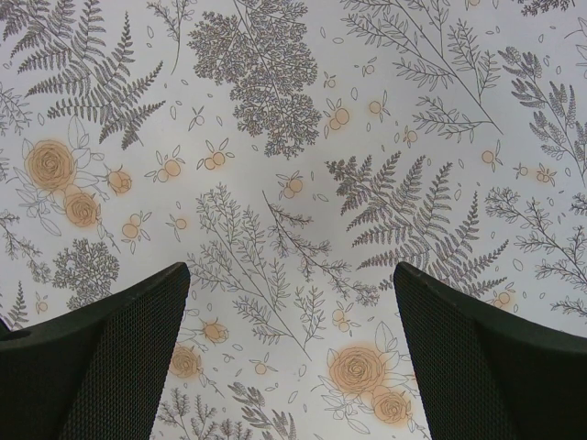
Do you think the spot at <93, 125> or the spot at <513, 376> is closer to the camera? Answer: spot at <513, 376>
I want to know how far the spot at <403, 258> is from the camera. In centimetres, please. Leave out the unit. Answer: 27.0
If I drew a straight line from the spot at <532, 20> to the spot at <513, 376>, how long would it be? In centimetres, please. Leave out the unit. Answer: 27.0
